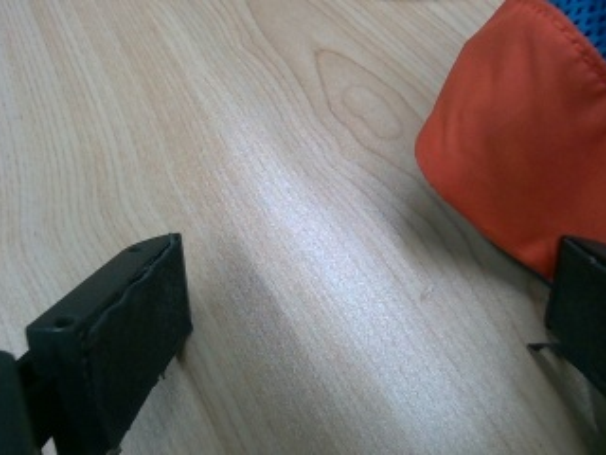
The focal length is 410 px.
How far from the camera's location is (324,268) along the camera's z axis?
105mm

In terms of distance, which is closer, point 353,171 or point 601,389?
point 601,389

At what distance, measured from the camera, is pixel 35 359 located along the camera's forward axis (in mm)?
59

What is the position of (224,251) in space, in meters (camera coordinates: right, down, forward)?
(-0.020, 0.006, 0.109)

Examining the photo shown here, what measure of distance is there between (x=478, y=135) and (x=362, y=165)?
42mm

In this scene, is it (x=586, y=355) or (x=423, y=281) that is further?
(x=423, y=281)

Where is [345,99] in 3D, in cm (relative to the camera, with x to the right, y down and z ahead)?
(1.4, -4.1, 13.0)

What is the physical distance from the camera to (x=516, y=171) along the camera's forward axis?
3.20 inches

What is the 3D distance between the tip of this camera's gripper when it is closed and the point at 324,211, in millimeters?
17

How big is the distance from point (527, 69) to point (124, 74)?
12.3cm

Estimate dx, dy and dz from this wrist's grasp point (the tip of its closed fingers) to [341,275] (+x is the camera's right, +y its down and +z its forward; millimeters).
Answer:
(-7, 4, -8)

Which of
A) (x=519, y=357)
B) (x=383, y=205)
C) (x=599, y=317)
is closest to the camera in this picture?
(x=599, y=317)

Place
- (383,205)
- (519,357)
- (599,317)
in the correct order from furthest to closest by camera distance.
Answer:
(383,205) → (519,357) → (599,317)

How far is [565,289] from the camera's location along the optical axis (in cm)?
7.7

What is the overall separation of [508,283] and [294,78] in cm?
9.0

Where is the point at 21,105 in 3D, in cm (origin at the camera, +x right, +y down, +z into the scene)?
(-9.0, -3.9, 13.7)

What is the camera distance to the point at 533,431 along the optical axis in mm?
85

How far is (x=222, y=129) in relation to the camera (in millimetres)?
127

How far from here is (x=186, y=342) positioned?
9.9 cm

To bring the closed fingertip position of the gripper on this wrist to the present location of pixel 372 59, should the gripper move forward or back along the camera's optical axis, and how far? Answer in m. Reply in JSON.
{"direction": "forward", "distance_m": 0.026}

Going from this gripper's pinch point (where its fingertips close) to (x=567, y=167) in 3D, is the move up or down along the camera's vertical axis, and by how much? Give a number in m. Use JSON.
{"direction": "up", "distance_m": 0.021}

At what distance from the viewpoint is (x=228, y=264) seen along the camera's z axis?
10.7cm

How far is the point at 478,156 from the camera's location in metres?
0.082

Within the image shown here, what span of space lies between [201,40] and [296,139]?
5.6 cm

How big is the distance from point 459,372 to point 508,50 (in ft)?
0.225

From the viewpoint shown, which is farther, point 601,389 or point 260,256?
point 260,256

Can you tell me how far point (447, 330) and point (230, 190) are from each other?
0.068 m
